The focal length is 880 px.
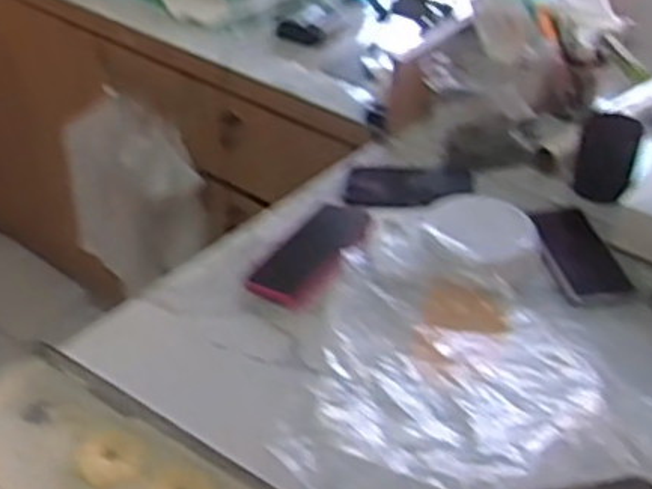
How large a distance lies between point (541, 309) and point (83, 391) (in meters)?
0.477

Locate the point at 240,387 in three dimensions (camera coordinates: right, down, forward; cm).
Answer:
(-8.3, 13.8, 85.5)

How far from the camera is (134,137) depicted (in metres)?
1.566

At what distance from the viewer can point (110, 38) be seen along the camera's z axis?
156.4 cm

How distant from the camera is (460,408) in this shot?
794 mm

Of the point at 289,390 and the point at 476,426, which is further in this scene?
the point at 289,390

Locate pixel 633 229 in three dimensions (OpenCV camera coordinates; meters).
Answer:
(0.342, -0.017, 0.978)

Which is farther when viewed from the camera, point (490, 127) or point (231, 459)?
point (490, 127)

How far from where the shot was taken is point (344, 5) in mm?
1573

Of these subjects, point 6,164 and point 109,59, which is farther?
point 6,164

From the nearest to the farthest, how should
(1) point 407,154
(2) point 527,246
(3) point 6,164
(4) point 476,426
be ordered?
(4) point 476,426 → (2) point 527,246 → (1) point 407,154 → (3) point 6,164

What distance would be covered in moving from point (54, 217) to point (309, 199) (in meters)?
1.135

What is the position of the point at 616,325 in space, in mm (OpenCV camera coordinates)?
(298, 83, 905)

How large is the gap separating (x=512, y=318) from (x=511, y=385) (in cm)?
11.6

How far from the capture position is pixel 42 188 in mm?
2029

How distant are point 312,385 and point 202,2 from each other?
37.45 inches

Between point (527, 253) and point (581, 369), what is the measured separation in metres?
0.170

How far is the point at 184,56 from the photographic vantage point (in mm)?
1435

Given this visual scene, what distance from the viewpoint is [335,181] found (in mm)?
1140

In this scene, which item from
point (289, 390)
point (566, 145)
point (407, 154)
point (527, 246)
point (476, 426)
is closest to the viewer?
point (476, 426)

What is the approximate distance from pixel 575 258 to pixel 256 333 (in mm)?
373

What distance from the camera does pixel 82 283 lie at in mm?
2142

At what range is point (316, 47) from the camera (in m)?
1.451
